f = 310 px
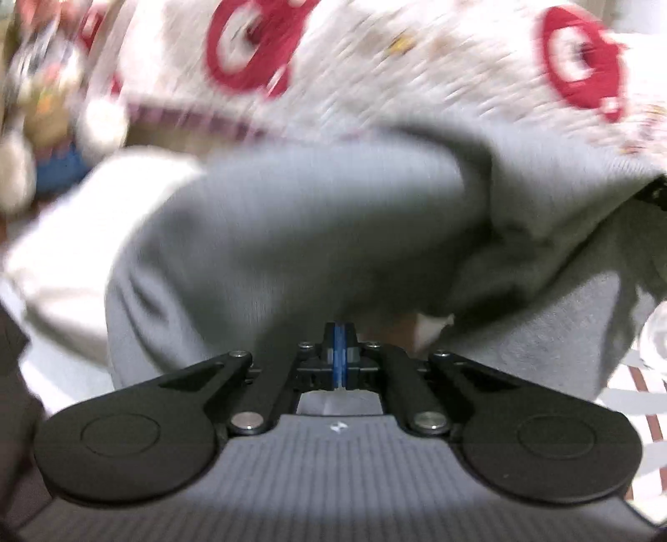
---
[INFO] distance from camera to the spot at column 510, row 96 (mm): 377
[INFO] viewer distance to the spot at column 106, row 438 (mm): 44
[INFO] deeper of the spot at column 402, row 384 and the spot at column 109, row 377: spot at column 109, row 377
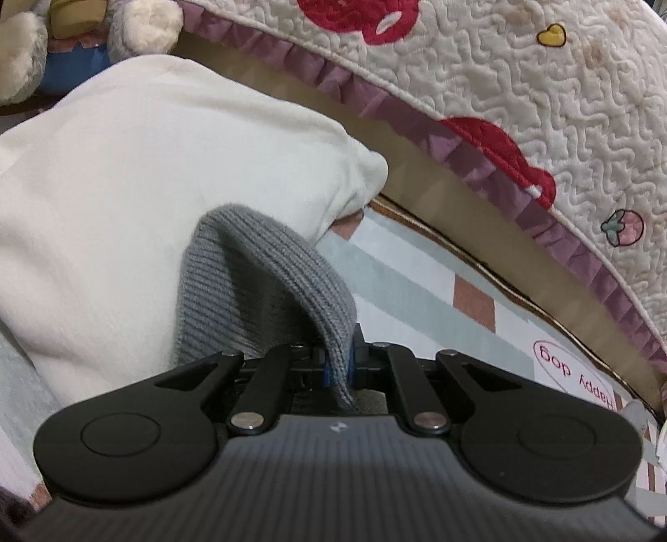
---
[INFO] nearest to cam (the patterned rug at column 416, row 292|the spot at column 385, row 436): spot at column 385, row 436
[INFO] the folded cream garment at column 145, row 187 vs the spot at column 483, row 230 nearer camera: folded cream garment at column 145, row 187
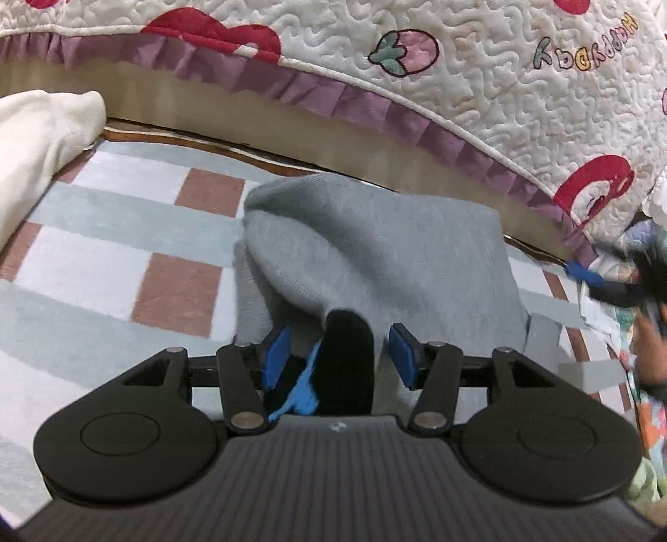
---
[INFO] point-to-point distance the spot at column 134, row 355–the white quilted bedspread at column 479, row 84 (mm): 456
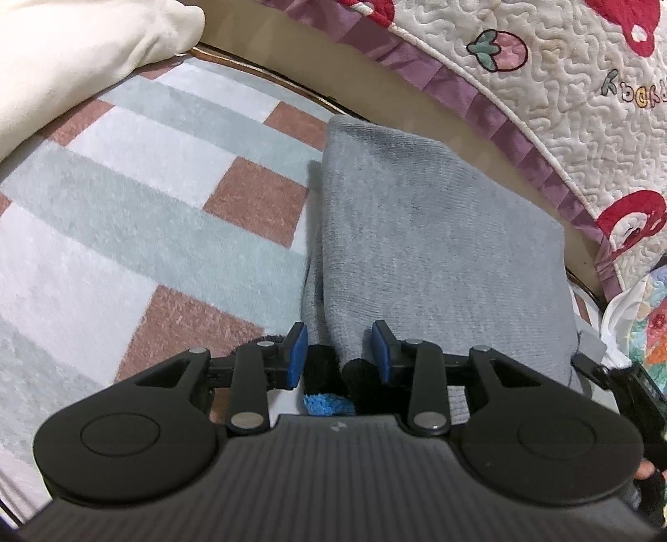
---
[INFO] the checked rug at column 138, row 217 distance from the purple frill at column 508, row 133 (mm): 446
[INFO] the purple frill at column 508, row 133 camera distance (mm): 366
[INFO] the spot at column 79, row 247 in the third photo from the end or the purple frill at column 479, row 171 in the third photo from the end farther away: purple frill at column 479, row 171 in the third photo from the end
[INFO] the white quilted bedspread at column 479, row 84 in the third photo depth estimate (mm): 314
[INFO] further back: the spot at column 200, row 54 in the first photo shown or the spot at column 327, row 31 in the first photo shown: spot at column 200, row 54 in the first photo shown
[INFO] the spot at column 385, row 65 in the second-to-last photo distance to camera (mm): 306
